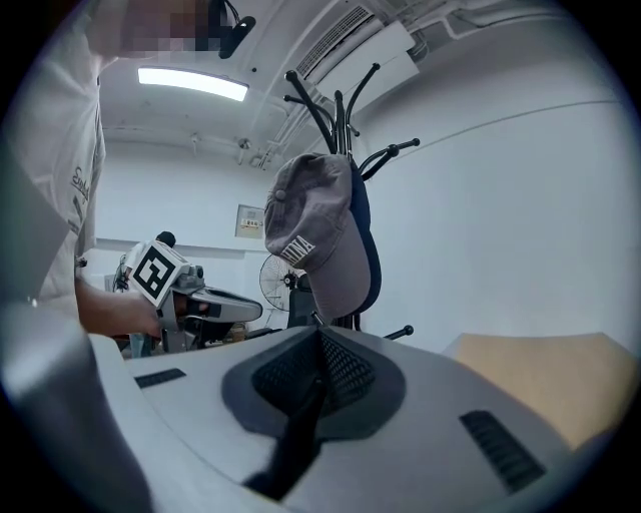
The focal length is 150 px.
The depth of the cap @ (322,240) is nineteen centimetres.
Point (413,203) appears at a camera distance of one hundred seven centimetres.
The depth of point (448,268) is eighty-three centimetres.
Looking through the camera, point (248,269) is about two hundred thirty-eight centimetres away.
